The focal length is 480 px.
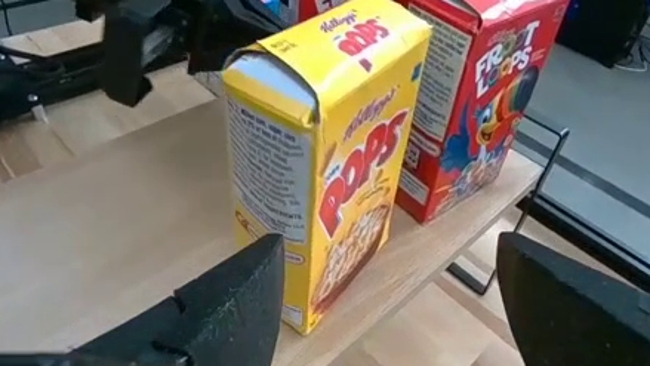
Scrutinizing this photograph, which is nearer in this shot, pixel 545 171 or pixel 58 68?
pixel 545 171

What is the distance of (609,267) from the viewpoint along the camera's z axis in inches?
17.17

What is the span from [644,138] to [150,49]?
249.3 cm

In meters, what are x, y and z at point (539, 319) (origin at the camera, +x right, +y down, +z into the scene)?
(0.039, 0.024, 0.084)

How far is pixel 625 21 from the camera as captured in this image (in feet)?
8.277

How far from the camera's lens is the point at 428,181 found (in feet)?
0.796

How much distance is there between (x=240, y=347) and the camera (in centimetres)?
7.7

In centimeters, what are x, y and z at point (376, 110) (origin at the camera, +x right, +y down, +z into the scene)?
(1.8, -2.5, 16.6)

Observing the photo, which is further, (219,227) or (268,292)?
(219,227)

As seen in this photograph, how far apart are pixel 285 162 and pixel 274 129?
13 mm

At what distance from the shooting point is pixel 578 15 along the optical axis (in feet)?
8.793

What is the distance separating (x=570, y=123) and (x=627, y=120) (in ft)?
1.051

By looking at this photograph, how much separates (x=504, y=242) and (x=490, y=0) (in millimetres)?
133

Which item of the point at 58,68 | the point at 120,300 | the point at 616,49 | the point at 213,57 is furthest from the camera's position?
the point at 616,49

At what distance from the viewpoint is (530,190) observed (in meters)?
0.307

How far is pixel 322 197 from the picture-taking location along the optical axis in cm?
16.3

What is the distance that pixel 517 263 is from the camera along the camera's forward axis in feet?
0.301

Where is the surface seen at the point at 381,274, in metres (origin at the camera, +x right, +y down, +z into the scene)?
(0.029, 0.046, 0.241)

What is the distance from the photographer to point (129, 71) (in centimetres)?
23.5

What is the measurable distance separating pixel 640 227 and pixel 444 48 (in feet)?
6.324

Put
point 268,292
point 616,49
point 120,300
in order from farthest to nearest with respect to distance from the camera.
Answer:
1. point 616,49
2. point 120,300
3. point 268,292

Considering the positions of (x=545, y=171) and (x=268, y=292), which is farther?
(x=545, y=171)

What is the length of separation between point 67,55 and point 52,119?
4.36 inches
